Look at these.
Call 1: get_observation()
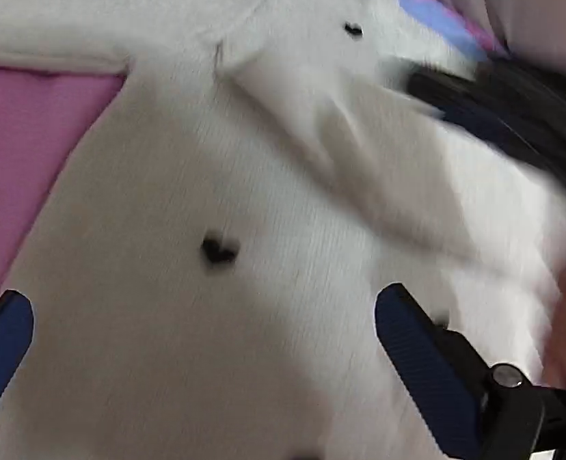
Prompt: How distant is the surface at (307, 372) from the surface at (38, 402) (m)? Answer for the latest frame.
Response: 0.128 metres

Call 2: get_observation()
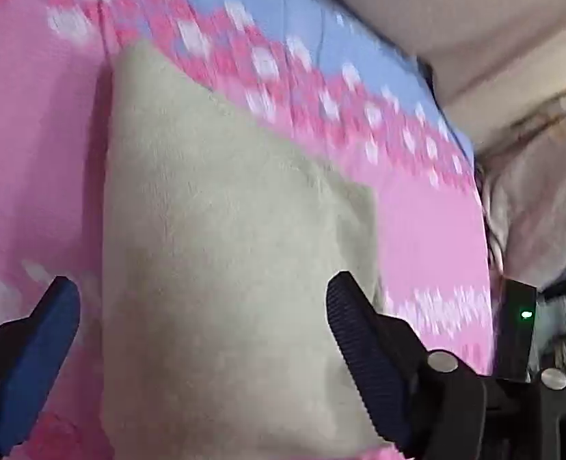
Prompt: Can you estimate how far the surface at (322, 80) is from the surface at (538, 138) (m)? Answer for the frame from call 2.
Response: 0.553 metres

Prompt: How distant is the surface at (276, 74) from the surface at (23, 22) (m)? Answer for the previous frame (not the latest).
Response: 0.178 metres

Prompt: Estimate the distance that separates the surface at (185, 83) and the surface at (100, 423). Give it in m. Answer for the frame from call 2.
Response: 0.222 metres

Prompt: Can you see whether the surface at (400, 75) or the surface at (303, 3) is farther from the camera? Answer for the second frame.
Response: The surface at (400, 75)

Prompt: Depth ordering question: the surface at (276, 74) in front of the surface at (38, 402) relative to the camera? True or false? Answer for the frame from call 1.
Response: False

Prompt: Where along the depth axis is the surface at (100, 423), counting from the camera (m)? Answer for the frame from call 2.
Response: 0.201 metres

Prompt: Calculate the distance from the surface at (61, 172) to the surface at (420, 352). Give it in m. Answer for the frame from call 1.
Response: 0.179 metres

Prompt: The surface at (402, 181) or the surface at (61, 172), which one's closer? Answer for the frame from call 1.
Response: The surface at (61, 172)

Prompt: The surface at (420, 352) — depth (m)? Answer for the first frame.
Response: 0.094 metres

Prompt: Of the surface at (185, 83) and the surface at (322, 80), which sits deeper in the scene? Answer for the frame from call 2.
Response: The surface at (322, 80)

